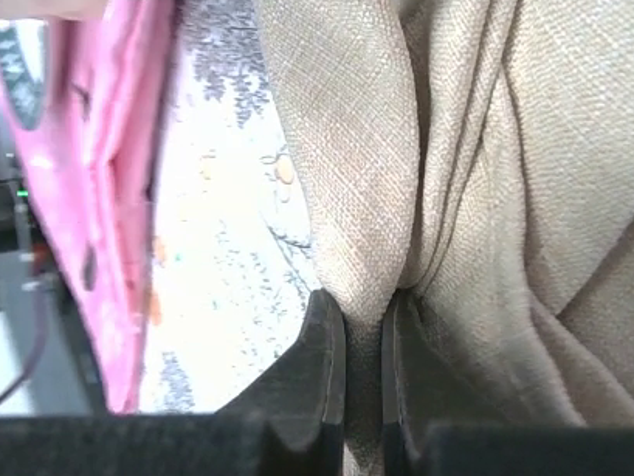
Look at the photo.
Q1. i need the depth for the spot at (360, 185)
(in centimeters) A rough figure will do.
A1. approx. 12 centimeters

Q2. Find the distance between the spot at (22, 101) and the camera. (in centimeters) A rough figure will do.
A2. approx. 40 centimeters

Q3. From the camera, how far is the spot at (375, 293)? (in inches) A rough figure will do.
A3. approx. 5 inches

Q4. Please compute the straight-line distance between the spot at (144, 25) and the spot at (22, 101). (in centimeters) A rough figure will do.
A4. approx. 21 centimeters

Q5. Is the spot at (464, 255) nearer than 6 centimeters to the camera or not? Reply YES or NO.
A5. NO

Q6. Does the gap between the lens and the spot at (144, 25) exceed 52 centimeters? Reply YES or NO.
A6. NO

